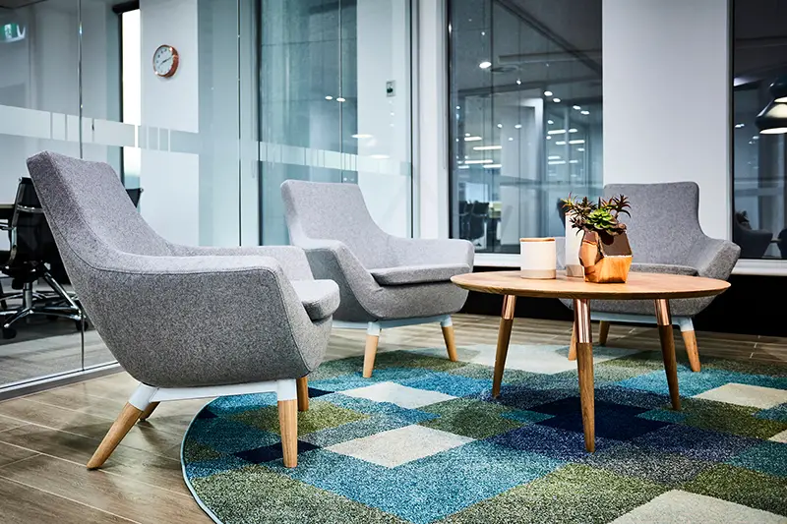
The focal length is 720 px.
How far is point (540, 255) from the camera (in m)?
2.64
